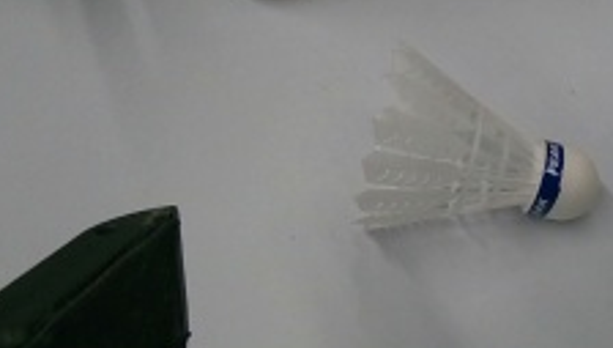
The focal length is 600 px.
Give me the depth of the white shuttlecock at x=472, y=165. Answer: About 0.182 m
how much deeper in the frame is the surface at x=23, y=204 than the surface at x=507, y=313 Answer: About 0.080 m
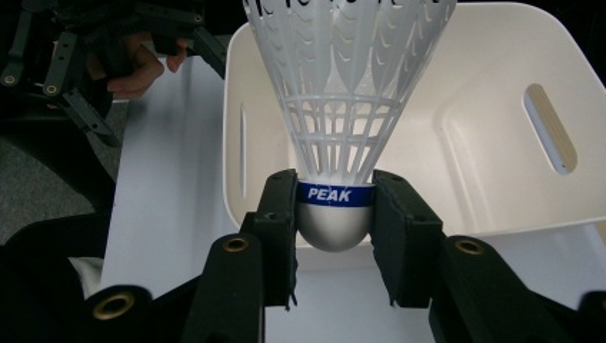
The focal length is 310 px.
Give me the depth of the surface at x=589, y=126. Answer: About 0.223 m
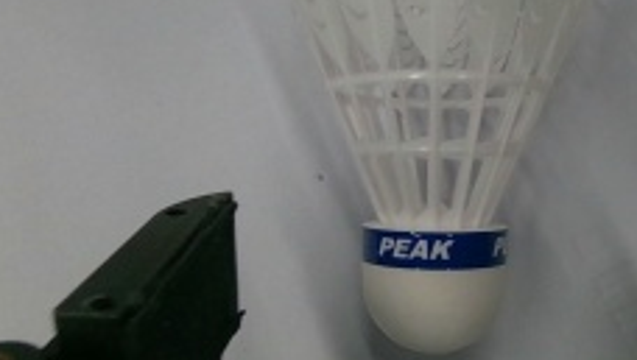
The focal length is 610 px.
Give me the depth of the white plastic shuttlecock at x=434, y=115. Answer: About 0.092 m
